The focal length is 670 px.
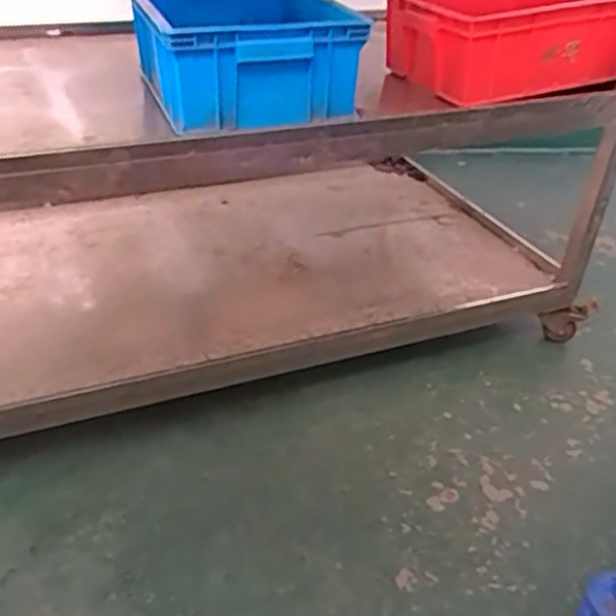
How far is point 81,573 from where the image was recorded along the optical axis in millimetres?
987

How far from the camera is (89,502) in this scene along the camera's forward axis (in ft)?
3.603

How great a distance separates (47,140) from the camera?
96.8 cm

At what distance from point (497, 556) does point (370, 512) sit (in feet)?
0.706

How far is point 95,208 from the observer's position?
1714mm

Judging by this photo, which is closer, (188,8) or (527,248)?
(188,8)

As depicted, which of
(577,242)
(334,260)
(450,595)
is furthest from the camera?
(334,260)

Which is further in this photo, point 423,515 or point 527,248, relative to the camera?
point 527,248

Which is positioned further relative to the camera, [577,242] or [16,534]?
[577,242]

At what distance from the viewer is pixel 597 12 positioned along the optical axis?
47.43 inches

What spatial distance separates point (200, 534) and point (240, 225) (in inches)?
33.39

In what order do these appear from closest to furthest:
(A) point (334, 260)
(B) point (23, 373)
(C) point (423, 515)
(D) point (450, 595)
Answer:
(D) point (450, 595) < (C) point (423, 515) < (B) point (23, 373) < (A) point (334, 260)

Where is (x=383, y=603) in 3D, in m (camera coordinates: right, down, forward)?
(0.112, 0.439, 0.972)

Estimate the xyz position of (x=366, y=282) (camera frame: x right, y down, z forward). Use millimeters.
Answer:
(131, -56, 1508)

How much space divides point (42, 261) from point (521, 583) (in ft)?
3.870

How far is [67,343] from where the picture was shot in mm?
1311

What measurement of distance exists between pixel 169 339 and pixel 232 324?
0.418 ft

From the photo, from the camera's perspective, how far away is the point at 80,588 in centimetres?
96.7

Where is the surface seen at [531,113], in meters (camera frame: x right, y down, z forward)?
(0.419, -0.365, 1.281)

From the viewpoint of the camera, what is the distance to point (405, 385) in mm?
1408

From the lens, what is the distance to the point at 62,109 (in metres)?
1.125

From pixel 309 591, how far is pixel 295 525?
0.423 feet

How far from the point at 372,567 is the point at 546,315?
0.782 metres
